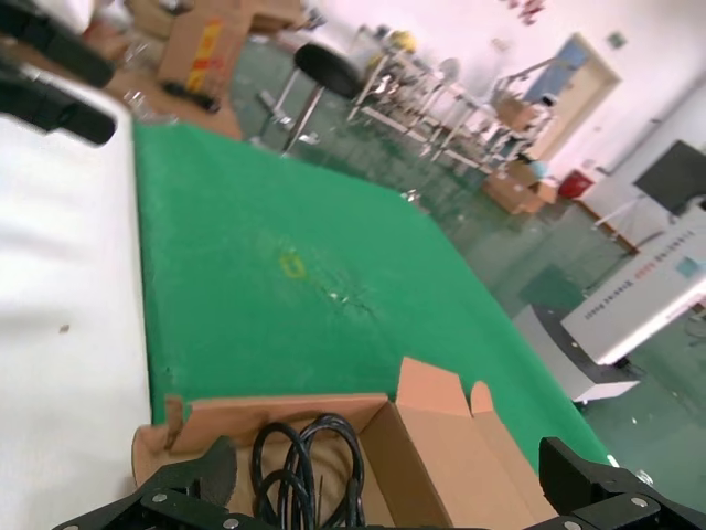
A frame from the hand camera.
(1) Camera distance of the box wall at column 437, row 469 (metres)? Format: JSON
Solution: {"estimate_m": 0.35}
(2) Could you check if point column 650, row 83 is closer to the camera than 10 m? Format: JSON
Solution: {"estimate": true}
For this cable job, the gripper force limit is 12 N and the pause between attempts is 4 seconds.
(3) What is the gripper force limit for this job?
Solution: The gripper force limit is 12 N.
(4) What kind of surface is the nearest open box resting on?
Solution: It is resting on a table with a green covering, next to a white surface.
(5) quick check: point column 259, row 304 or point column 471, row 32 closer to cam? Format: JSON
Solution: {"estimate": "point column 259, row 304"}
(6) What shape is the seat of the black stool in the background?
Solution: Round
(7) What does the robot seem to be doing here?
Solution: Packing or unpacking a black cable
